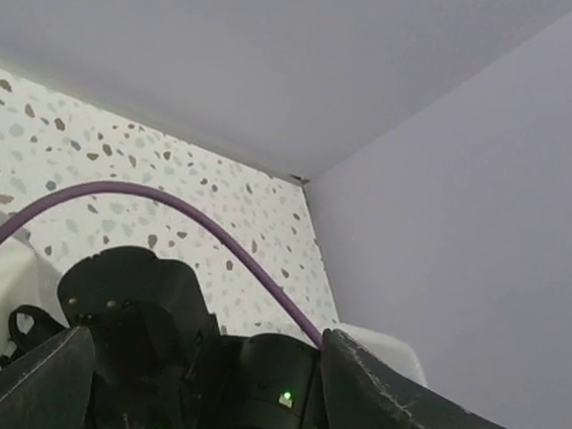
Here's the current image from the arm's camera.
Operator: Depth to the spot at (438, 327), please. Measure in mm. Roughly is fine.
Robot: ~912 millimeters
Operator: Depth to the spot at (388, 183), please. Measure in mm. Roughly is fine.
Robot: ~1038 millimeters
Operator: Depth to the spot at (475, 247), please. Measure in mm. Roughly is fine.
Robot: ~905 millimeters
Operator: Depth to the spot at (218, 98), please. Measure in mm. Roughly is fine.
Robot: ~855 millimeters
